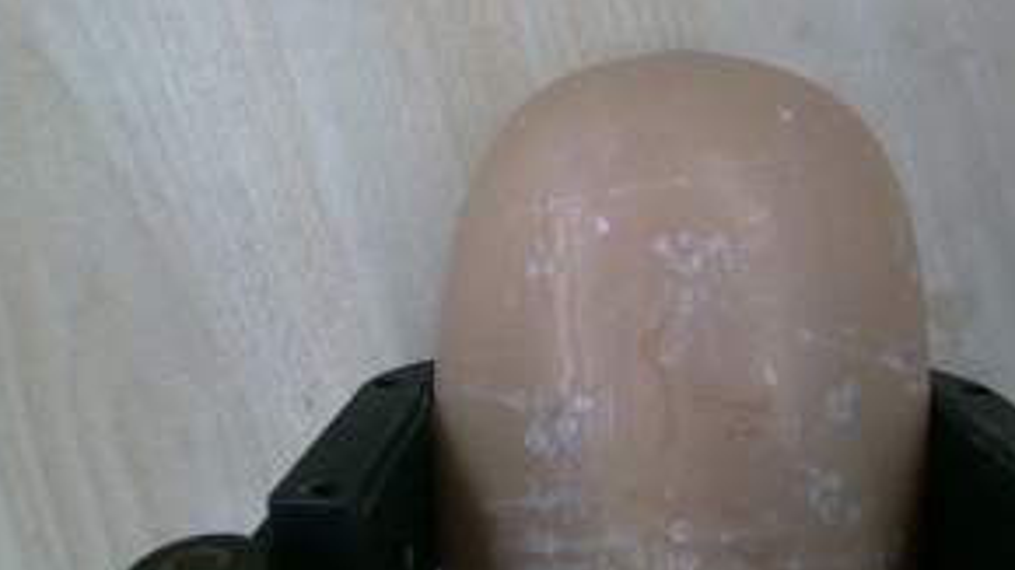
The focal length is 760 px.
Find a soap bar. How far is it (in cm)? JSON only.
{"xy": [684, 382], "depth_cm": 7.1}
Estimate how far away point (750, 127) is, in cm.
7.4
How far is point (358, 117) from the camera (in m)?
0.107
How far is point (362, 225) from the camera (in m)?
0.109
